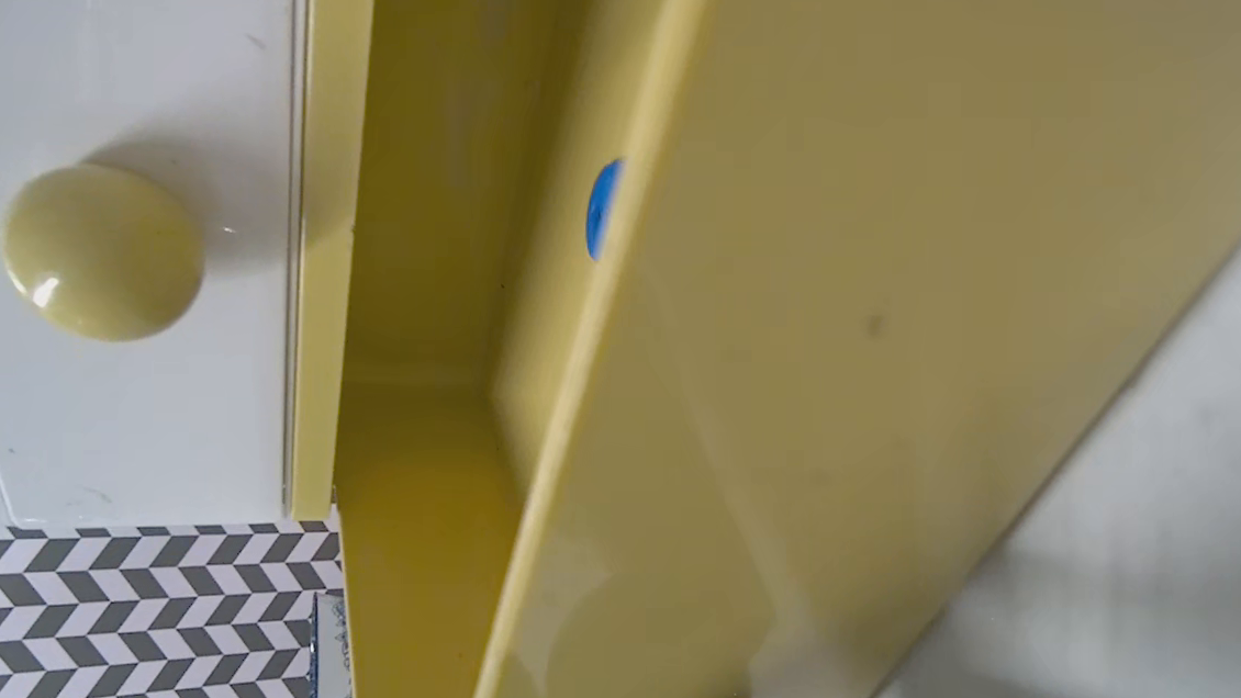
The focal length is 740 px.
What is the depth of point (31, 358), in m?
0.153
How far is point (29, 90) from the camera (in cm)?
12.1
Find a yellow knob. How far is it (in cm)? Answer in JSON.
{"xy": [101, 239], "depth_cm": 12.4}
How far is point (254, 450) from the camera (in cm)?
19.2
